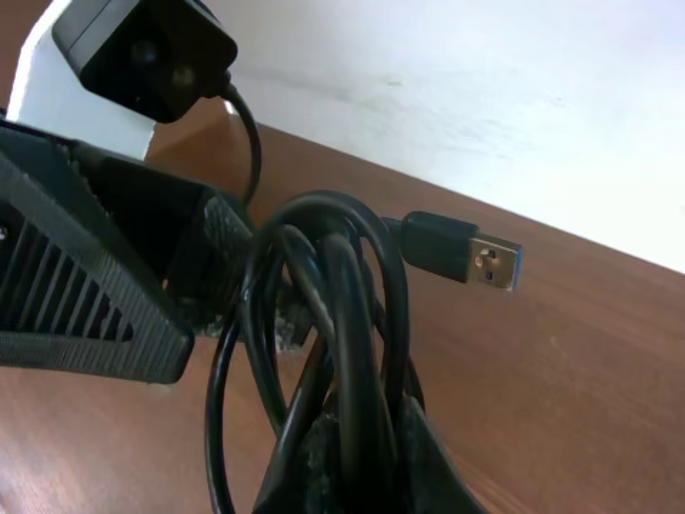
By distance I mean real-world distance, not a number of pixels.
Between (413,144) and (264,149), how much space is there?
35.7 cm

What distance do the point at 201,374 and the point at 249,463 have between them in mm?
142

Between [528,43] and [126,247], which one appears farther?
[528,43]

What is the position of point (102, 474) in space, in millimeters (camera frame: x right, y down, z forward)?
(-258, 235, 522)

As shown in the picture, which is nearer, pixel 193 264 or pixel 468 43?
pixel 193 264

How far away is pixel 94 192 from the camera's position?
167 millimetres

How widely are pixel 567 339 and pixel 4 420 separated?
694 mm

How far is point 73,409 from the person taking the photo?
0.594 metres

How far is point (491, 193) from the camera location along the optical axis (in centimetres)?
73.5

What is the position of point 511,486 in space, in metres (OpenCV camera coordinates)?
(0.164, 0.222, 0.435)

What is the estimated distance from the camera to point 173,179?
19.2 centimetres

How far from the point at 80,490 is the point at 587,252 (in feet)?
2.264

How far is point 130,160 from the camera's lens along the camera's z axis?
17.5 cm

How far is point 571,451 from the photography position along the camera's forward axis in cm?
44.7

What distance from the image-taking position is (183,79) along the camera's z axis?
17.8cm

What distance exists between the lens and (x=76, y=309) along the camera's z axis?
12.5 cm

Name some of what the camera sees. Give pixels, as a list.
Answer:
- silver-tipped USB plug (480, 260)
- cables (337, 301)

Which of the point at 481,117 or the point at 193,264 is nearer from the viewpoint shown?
the point at 193,264
